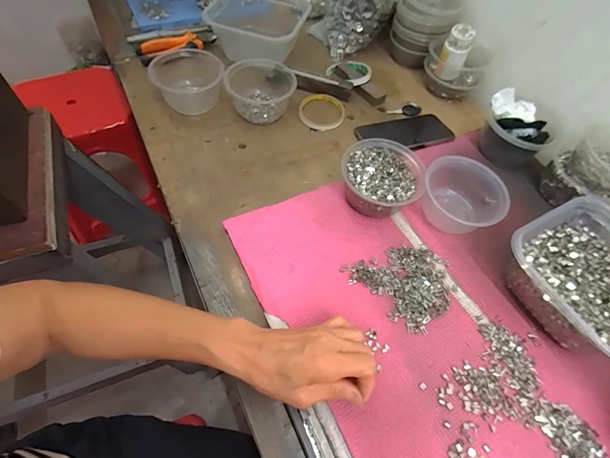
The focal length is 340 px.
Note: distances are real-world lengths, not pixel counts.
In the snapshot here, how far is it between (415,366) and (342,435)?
0.355 feet

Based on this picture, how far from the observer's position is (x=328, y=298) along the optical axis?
41.4 centimetres

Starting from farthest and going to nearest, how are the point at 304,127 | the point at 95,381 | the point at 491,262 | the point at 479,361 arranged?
the point at 95,381 > the point at 304,127 > the point at 491,262 > the point at 479,361

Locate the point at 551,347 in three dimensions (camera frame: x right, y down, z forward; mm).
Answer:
(296, 142, 406)

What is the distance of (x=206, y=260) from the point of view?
436 millimetres

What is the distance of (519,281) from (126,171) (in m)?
1.36

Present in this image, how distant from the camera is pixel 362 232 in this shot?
470 millimetres

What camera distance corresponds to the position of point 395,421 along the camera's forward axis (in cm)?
34.9

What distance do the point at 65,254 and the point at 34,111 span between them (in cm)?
27.5

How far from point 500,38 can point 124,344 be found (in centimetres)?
74.2

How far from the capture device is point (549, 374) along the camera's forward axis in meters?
0.39

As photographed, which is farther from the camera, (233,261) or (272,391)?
(233,261)

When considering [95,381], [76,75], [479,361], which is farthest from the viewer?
[76,75]

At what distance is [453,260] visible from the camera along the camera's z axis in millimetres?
459

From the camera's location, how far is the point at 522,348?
1.305 ft

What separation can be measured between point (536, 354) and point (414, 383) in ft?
0.51

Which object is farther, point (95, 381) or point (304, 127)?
point (95, 381)

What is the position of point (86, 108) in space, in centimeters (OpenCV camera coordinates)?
(-59.4, -32.6, 92.0)

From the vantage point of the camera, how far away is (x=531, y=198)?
549 millimetres

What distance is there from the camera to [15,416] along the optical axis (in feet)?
2.50

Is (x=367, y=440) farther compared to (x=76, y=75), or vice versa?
(x=76, y=75)

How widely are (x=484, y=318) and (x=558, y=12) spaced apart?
0.50 m

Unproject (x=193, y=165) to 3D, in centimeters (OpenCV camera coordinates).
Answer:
(-16.9, -9.6, 51.6)
